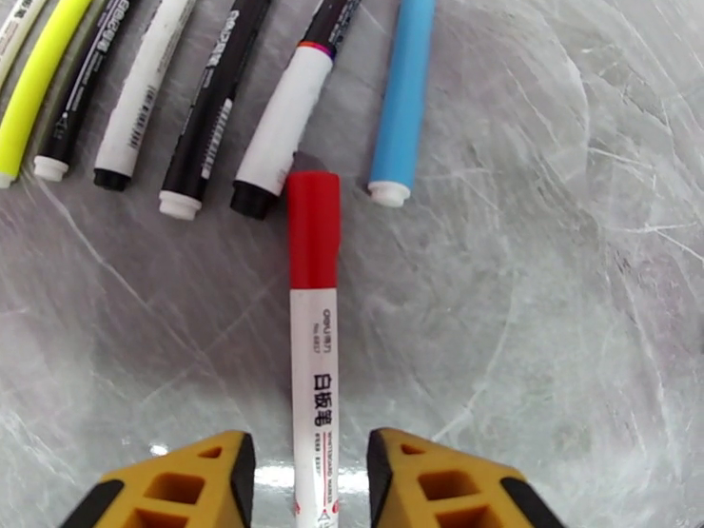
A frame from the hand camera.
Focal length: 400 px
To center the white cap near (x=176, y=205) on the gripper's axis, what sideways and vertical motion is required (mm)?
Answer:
You'd move 48 millimeters to the left and 39 millimeters up.
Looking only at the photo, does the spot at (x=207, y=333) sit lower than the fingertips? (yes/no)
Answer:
No.
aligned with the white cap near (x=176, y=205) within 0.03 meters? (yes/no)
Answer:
no
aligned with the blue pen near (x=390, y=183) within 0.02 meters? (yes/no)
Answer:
no
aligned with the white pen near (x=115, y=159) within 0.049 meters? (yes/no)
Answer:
no
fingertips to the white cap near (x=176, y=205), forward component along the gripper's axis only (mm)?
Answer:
61 millimeters more.
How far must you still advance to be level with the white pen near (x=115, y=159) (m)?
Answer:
0.066 meters.
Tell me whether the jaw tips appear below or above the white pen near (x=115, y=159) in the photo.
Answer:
In the photo, the jaw tips are below the white pen near (x=115, y=159).
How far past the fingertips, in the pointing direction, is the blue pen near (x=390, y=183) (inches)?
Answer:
Around 2.8 inches to go.
